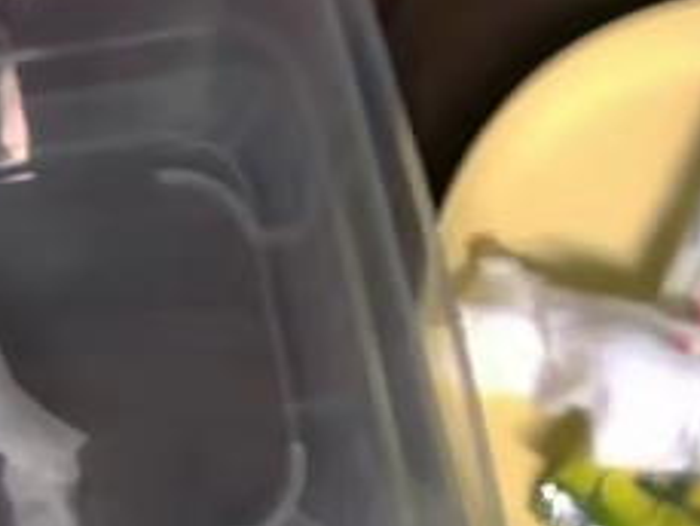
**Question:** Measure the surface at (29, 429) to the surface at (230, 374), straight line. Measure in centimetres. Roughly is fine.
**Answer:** That's roughly 6 centimetres.

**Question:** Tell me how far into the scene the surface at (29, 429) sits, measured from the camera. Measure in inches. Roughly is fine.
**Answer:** I'd estimate 9 inches.

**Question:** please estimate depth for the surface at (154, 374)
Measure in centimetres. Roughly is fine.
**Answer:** The camera is 26 centimetres from the surface at (154, 374).

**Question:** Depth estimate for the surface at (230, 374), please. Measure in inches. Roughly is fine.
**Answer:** The depth is 10 inches.

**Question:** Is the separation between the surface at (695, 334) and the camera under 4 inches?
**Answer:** No

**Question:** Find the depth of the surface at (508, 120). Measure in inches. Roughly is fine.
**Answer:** 10 inches from the camera.

